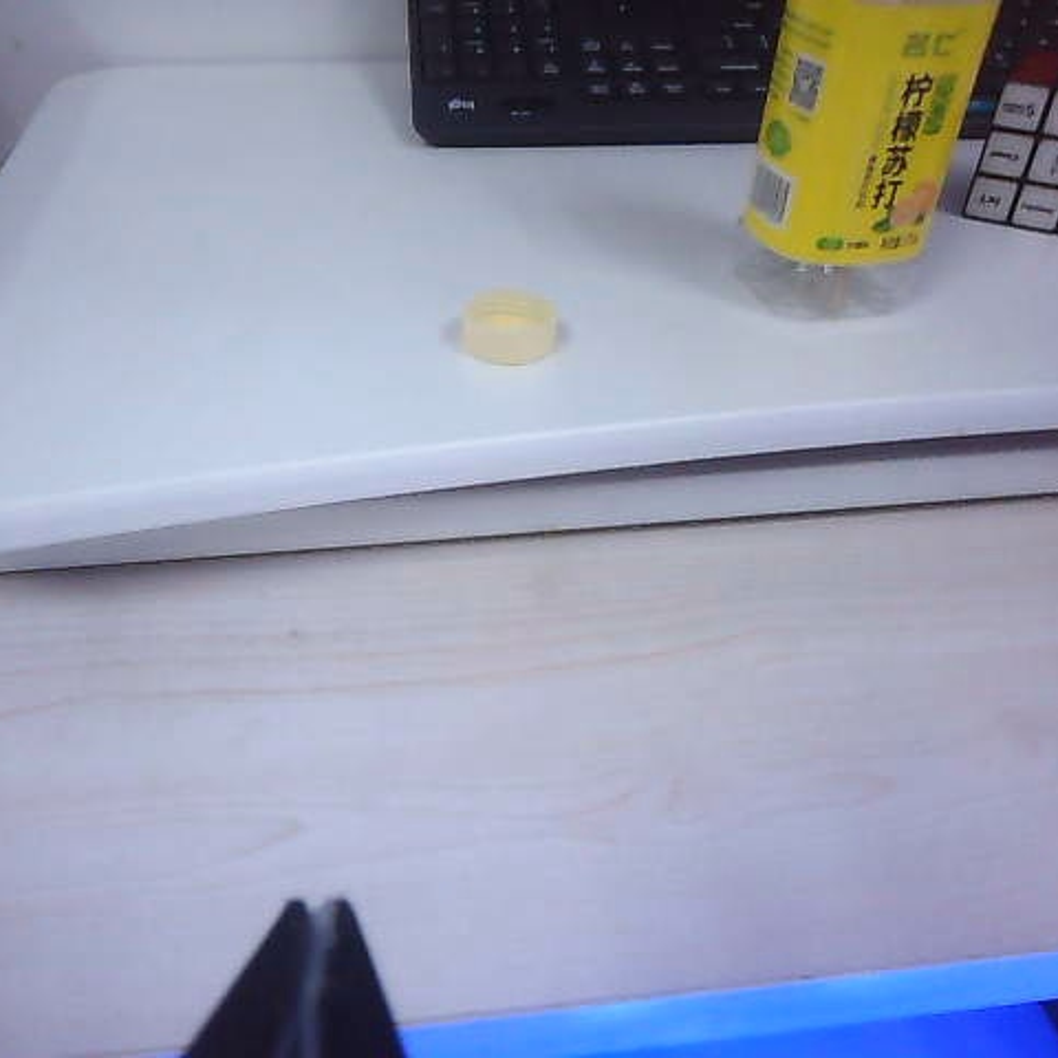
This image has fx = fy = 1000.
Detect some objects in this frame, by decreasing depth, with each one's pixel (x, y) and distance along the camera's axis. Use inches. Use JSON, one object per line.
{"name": "yellow bottle cap", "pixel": [508, 327], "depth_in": 13.6}
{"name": "yellow labeled plastic bottle", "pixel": [867, 102], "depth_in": 12.7}

